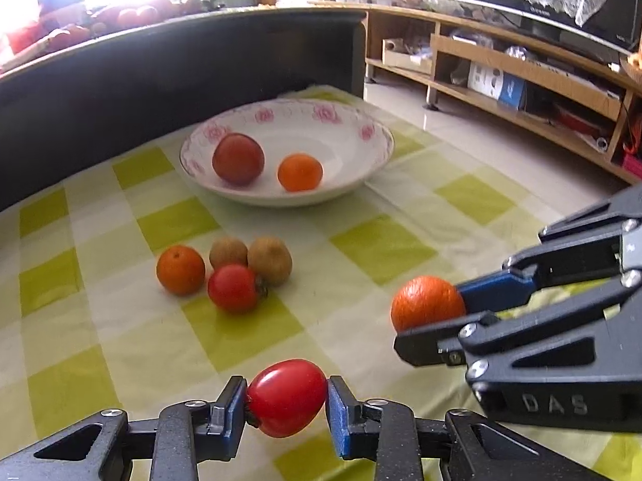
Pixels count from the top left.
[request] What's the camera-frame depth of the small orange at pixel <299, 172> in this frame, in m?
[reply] Close to 0.281 meters.
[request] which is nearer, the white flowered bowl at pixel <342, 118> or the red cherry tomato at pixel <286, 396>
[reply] The red cherry tomato, I think.
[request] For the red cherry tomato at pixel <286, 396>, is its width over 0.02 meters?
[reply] Yes
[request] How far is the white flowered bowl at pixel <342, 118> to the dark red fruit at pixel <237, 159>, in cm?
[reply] Approximately 13.3 centimeters.
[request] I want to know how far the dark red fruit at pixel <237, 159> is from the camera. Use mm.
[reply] Looks like 292 millimeters.
